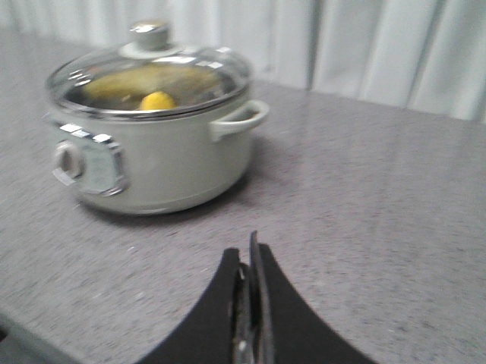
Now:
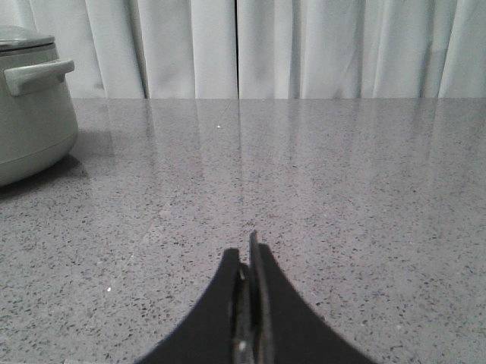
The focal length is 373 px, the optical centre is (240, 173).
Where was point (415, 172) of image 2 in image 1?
out of view
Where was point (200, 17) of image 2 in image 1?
[394, 17]
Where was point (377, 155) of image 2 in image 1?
out of view
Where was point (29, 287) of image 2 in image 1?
hidden
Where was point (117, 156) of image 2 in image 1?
[281, 182]
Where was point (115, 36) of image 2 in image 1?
[296, 24]
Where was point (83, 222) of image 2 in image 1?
hidden
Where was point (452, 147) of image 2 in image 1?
out of view
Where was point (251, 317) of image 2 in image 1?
on the gripper
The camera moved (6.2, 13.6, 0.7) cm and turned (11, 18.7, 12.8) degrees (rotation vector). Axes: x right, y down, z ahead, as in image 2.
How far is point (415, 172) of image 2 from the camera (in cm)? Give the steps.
In image 1: out of view, so can't triangulate
Depth ≈ 40.9 cm
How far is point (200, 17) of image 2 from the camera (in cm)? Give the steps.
In image 1: (394, 17)
Lens distortion: small
Corrected for the turn = (394, 17) rotated by (-11, -18.7, -12.8) degrees = (234, 89)
Shift in y = 89 - 17 = 72 px
Pixels from centre = 89 - 173 = -84 px
Depth = (focal length × move down - pixels from centre × move ahead) / shift = (373 × 13.6 - (-84) × 0.7) / 72 = (5072.8 - (-58.8)) / 72 = 5131.6 / 72 = 71.3 cm
